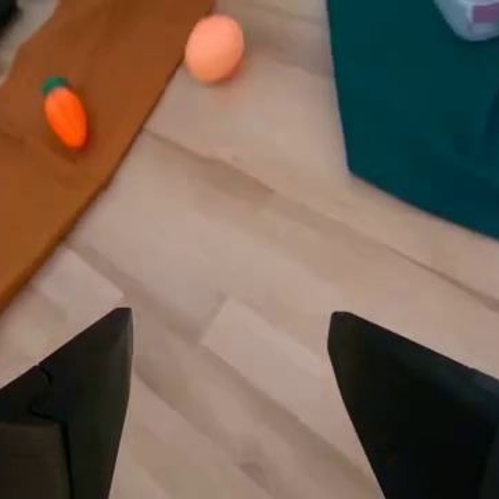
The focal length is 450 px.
lateral gap from the jaws to the orange cloth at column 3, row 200: 8.0 inches left.
lateral gap from the jaws to the carrot: 5.1 inches left.
the orange cloth forward separation from the jaw tips along the approach axis: 14.6 inches.
